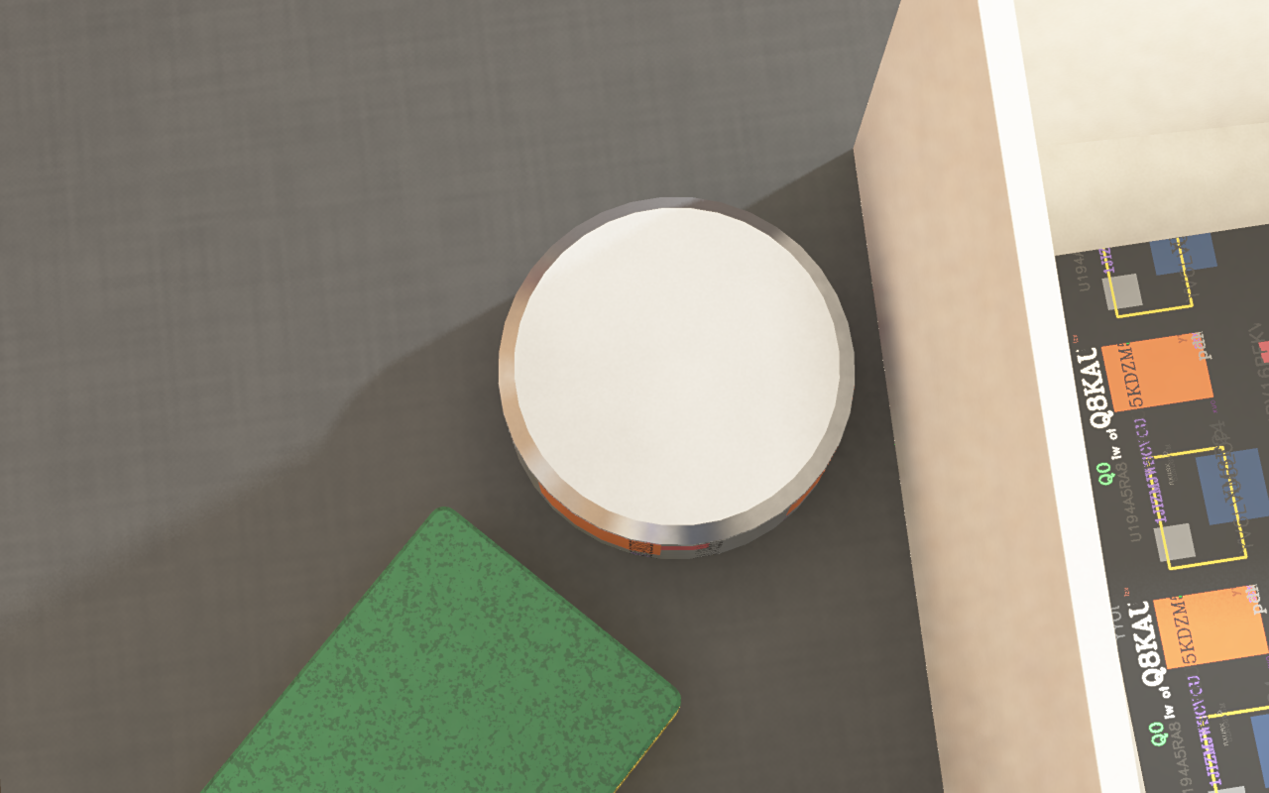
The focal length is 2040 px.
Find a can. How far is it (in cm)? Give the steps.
Position in the image: (675, 377)
Endpoints: (676, 197), (676, 558)
Apparent size = 558 - 197 = 361 px
Real size ≈ 8.7 cm
Distance from the camera = focal length * real size / apparent size = 2040 * 8.7 / 361 = 49.2 cm
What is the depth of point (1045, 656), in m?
0.362
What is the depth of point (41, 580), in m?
0.507
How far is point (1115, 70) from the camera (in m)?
0.476
